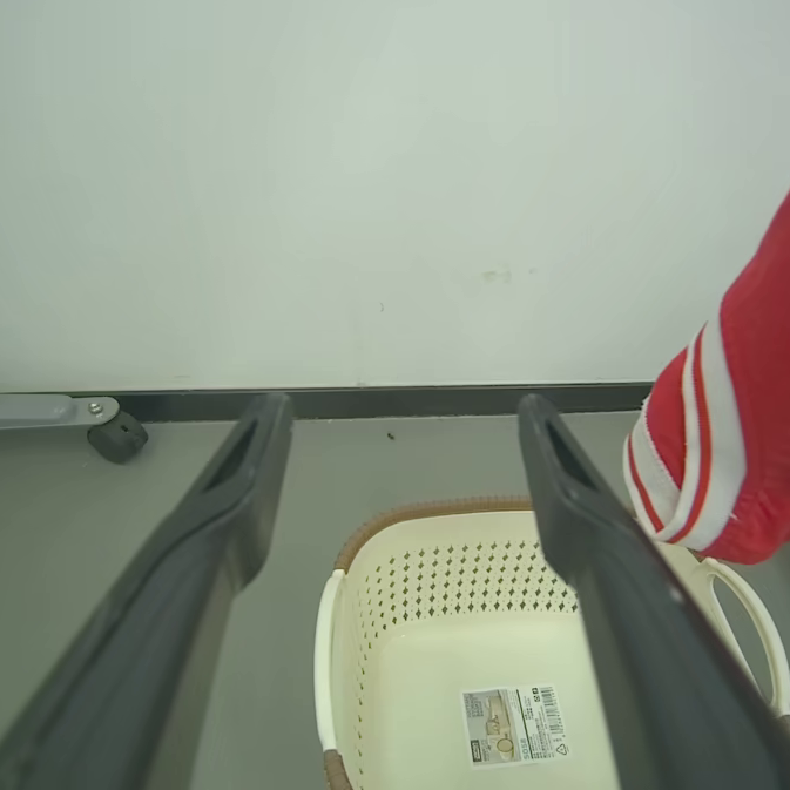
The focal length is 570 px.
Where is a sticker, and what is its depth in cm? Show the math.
Pixel: (514, 721)
Opposite edges: (467, 731), (563, 719)
Span in pixels = sqrt((563 - 467)^2 + (731 - 719)^2) = 97 px
Real span ≈ 8.2 cm
Distance from the camera = focal length * real span / span in pixels = 570 * 8.2 / 97 = 48.2 cm
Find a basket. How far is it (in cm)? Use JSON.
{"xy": [457, 697], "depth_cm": 47.7}
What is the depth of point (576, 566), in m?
0.09
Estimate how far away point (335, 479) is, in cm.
65.2
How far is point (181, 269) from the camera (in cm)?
58.4
